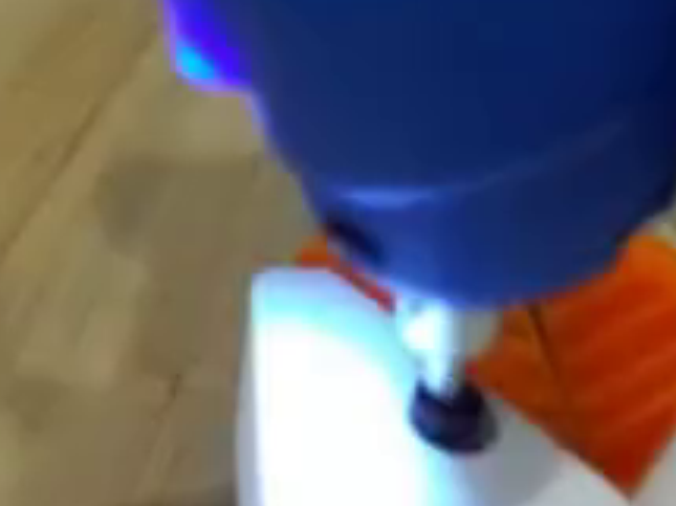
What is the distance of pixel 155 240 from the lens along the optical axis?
417mm

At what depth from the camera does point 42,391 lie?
357 millimetres

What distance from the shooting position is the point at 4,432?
344mm

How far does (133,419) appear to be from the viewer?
35.5 cm

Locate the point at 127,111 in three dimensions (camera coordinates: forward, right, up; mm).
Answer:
(471, -88, 59)

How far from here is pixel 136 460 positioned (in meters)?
0.345

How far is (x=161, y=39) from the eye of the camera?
0.515 m

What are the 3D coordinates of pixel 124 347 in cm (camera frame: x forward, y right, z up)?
(37.6, -7.1, -3.1)

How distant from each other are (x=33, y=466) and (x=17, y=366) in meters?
0.040

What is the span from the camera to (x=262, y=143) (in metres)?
0.469

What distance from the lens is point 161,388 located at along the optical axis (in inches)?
14.43

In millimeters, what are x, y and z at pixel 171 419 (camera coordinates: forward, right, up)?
(358, -52, -52)

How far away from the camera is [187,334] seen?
0.385 metres

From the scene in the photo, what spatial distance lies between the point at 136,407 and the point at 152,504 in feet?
0.117
